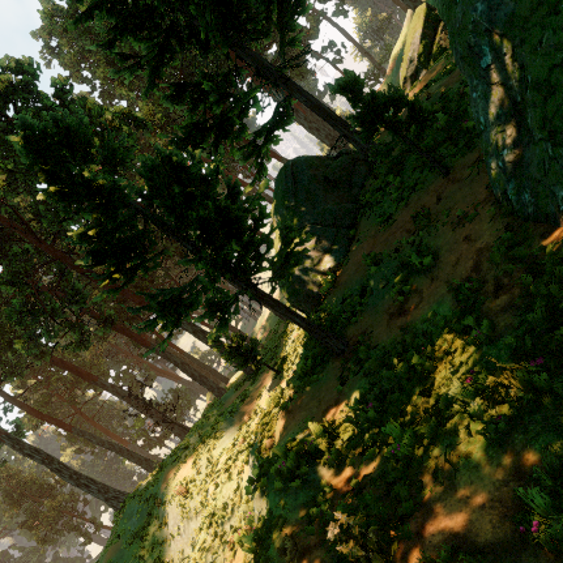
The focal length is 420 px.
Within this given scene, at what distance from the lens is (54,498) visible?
189ft

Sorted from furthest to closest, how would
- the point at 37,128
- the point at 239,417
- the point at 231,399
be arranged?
the point at 231,399 → the point at 239,417 → the point at 37,128

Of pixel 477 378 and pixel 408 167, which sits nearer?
pixel 477 378

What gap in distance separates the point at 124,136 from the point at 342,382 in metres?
7.82

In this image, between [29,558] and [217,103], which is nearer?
[217,103]

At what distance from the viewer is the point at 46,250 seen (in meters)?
24.9

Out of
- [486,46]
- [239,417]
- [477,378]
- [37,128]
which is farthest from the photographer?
[239,417]

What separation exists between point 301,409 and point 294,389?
1018 millimetres

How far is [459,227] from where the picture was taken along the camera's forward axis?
8780mm

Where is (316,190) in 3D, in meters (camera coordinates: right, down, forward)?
(1.33, -3.33, 15.40)

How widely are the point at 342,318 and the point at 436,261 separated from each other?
3.43 meters

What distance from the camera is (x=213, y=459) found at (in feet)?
60.7

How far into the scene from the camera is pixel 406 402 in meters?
6.98

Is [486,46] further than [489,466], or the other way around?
[486,46]

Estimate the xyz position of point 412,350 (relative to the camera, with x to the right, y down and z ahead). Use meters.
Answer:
(2.47, 1.31, 7.71)

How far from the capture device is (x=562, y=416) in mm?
4175

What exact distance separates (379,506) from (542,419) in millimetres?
2608

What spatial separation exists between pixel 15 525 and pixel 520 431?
94.8 meters

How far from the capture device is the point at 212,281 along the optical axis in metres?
9.07

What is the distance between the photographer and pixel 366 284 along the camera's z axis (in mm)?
11235

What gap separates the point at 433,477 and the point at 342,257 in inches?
350

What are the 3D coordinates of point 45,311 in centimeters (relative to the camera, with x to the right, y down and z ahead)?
(-1244, 163, 2287)

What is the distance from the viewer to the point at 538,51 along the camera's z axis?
19.1 feet
